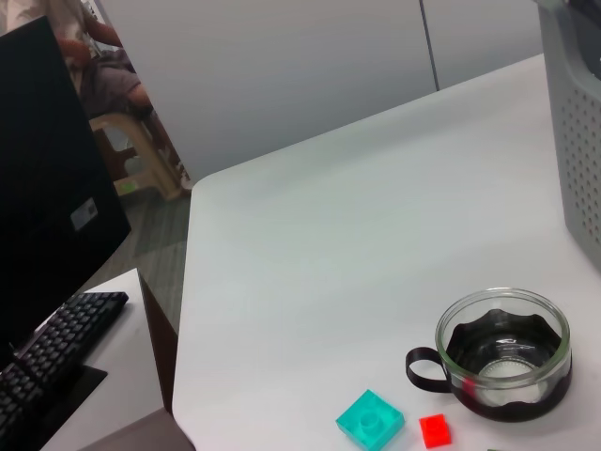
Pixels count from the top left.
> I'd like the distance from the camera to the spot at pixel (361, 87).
Around 777 millimeters
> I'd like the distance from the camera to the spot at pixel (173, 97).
Around 793 millimeters
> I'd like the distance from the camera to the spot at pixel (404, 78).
Around 771 millimeters
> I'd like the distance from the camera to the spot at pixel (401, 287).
Around 462 millimeters
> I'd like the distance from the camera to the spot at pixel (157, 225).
Around 2203 millimeters
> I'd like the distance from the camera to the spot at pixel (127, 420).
Around 726 millimeters
